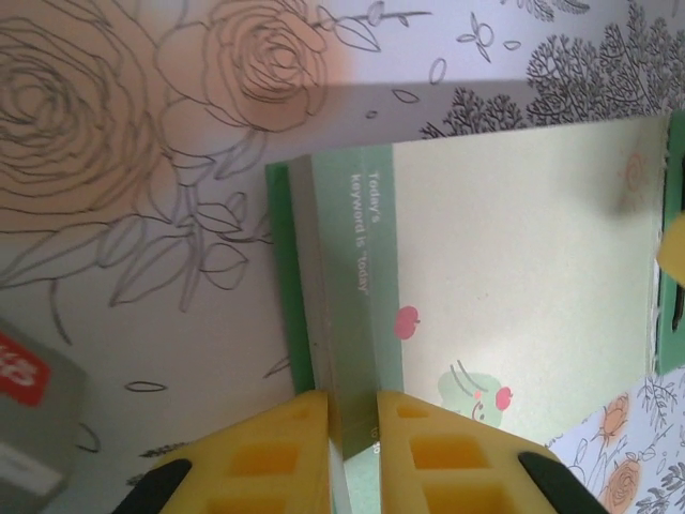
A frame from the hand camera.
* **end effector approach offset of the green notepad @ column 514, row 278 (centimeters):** 2.6
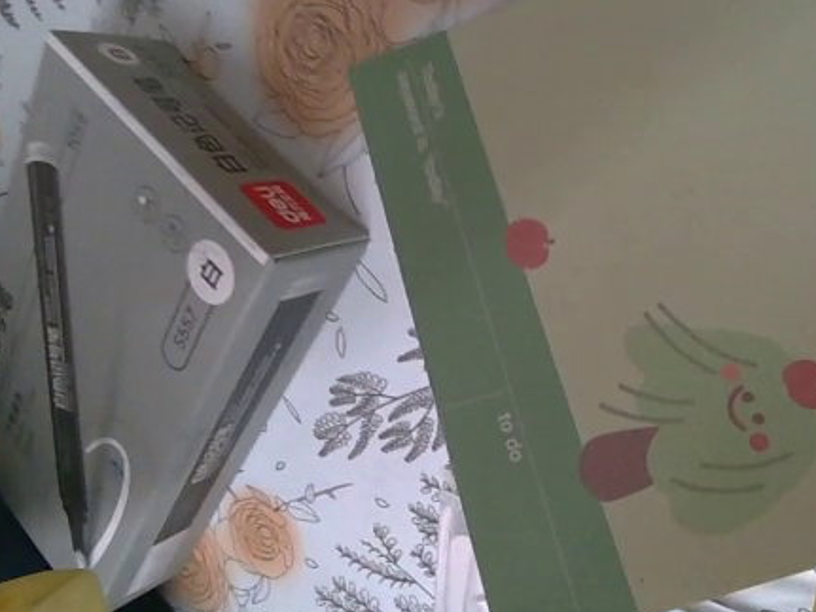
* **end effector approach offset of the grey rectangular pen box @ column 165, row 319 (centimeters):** 8.6
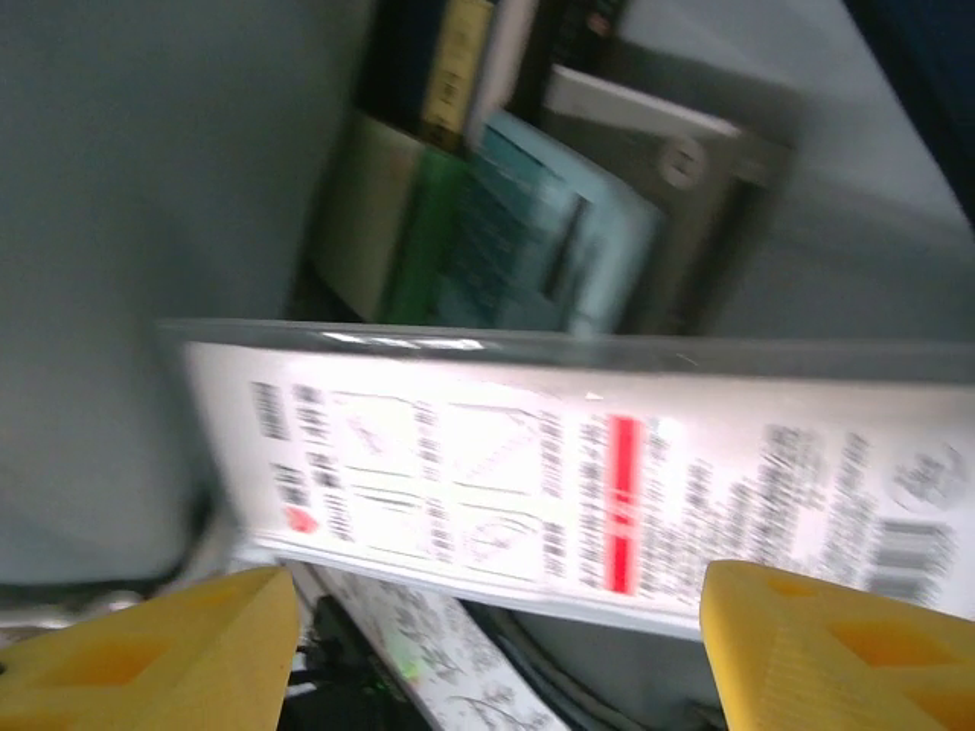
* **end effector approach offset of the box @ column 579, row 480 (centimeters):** 4.8
